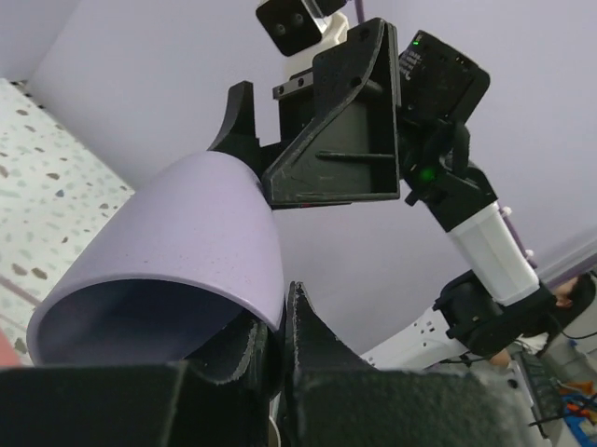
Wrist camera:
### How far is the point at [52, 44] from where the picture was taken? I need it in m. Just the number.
0.694

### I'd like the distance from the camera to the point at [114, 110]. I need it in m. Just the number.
0.735

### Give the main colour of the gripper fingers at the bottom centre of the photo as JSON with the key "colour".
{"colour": "black"}

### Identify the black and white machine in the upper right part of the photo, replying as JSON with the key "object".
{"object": "robot arm"}

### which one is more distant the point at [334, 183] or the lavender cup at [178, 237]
point at [334, 183]

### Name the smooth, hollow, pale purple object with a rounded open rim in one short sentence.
It is a cup.

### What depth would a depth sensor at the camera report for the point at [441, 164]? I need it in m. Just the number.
0.309

